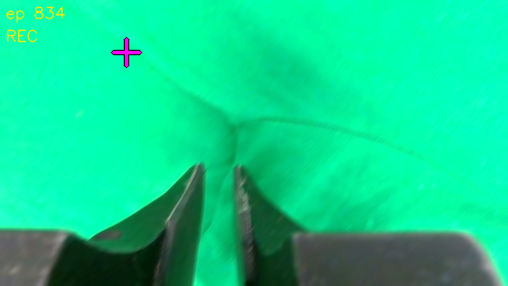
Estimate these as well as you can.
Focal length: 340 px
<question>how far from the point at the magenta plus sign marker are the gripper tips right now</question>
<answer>About 8.3 cm.</answer>
